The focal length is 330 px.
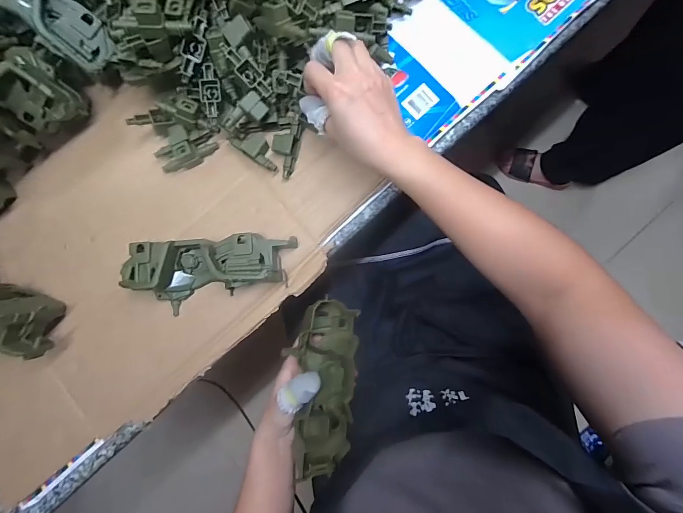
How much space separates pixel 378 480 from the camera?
0.889ft

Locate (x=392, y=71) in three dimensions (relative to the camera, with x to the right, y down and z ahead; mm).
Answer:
(58, -212, 379)

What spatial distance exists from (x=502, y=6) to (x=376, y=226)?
31.4cm

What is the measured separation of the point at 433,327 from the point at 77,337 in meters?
0.451

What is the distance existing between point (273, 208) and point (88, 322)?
0.255 m

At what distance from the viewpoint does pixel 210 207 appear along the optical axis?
38.8 centimetres

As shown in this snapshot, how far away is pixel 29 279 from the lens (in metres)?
0.389

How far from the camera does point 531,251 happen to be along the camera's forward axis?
288mm

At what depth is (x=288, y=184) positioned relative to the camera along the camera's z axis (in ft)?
1.221

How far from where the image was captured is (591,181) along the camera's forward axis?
3.174 ft

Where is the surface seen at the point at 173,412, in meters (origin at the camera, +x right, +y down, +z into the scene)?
(-0.647, 0.603, 1.274)

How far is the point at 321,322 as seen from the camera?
1.185 feet

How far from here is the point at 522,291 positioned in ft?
0.997

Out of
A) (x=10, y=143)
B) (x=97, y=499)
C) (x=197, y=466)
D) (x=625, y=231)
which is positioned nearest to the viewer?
(x=10, y=143)

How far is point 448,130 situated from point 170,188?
329 millimetres

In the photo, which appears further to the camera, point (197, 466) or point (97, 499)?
point (197, 466)

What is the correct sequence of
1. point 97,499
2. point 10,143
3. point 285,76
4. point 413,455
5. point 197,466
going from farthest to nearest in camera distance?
point 197,466 > point 97,499 > point 10,143 > point 285,76 > point 413,455

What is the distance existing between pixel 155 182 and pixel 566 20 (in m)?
0.498

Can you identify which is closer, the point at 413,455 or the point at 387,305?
the point at 413,455

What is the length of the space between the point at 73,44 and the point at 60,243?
21.6 centimetres

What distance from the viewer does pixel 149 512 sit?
3.995 feet

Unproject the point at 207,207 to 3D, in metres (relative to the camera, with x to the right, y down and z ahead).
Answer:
(-0.158, -0.057, 0.389)

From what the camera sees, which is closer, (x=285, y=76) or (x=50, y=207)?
(x=285, y=76)
